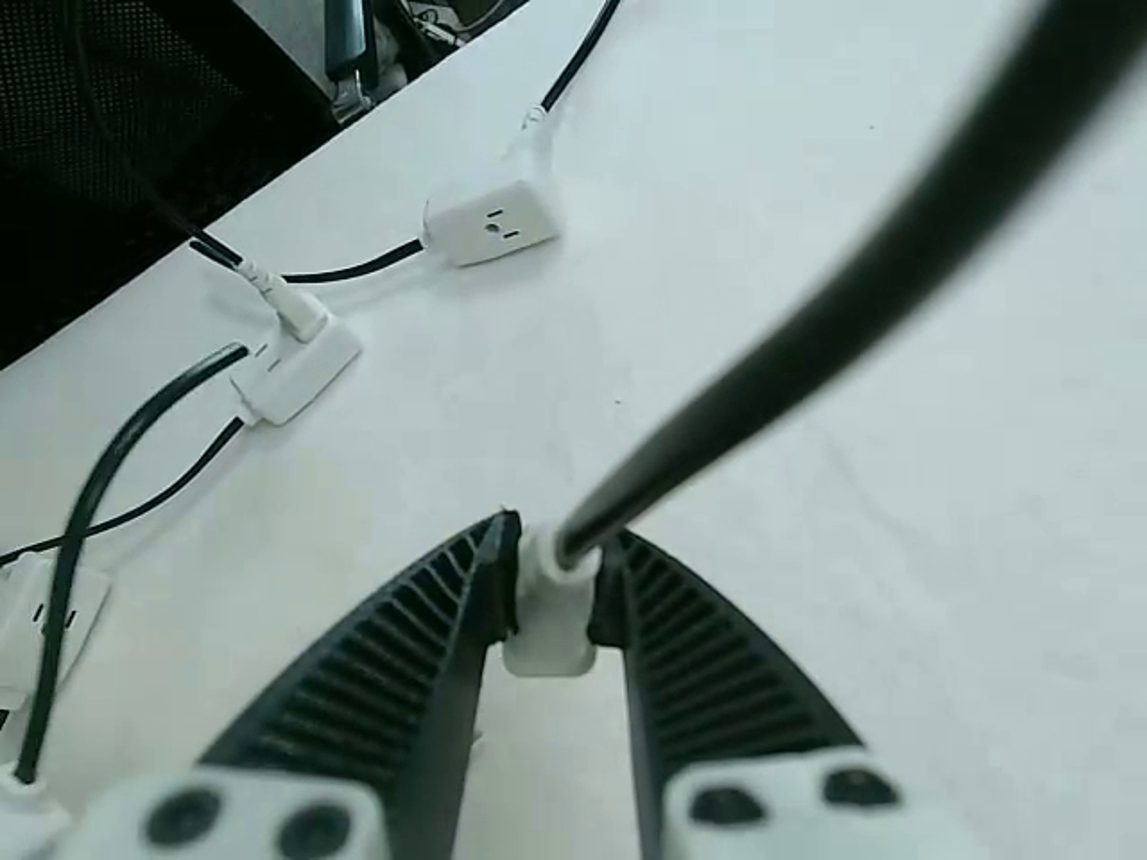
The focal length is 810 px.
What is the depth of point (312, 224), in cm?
35.6
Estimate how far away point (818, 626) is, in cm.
21.3
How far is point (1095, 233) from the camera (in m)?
0.222
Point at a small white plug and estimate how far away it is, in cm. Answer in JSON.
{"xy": [545, 620], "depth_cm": 12.5}
